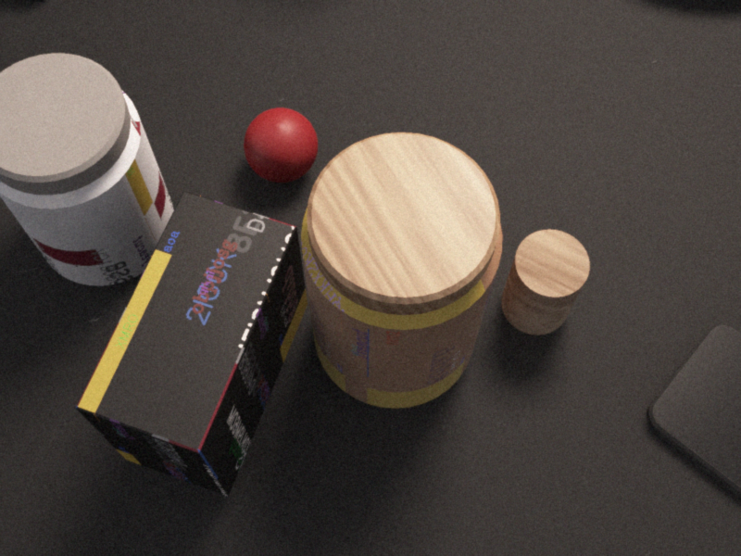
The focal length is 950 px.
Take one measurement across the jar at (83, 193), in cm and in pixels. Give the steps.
Physical span ≈ 12.2 cm
Endpoints: (31, 57), (118, 282)
Span in pixels = √((118 − 31)² + (282 − 57)²) = 241 px
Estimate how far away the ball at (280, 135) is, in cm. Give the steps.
Physical span ≈ 3.8 cm
Endpoints: (280, 108), (280, 182)
Span in pixels = 182 − 108 = 74 px
Depth = focal length × physical span / span in pixels = 950 × 3.8 / 74 = 48.8 cm
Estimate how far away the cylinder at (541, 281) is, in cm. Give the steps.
Physical span ≈ 3.4 cm
Endpoints: (512, 266), (575, 298)
Span in pixels = √((575 − 512)² + (298 − 266)²) = 71 px
Depth = focal length × physical span / span in pixels = 950 × 3.4 / 71 = 45.5 cm
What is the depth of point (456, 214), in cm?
36.8
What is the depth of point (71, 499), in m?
0.456
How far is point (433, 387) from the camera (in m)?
0.453
